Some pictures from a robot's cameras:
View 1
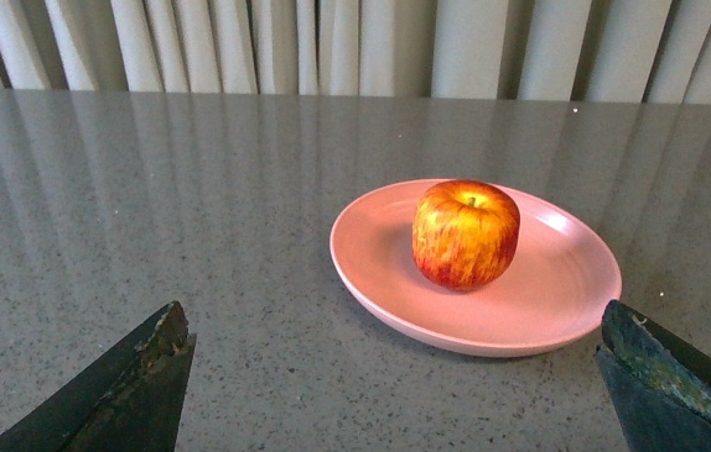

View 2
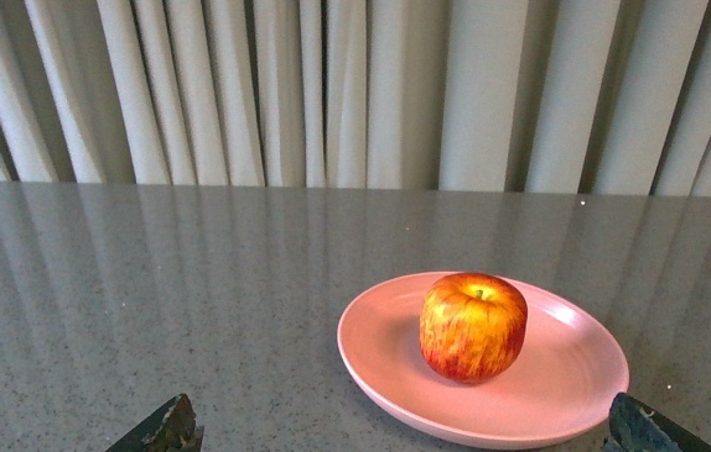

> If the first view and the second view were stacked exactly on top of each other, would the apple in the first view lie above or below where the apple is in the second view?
above
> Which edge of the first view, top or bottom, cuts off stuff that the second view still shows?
top
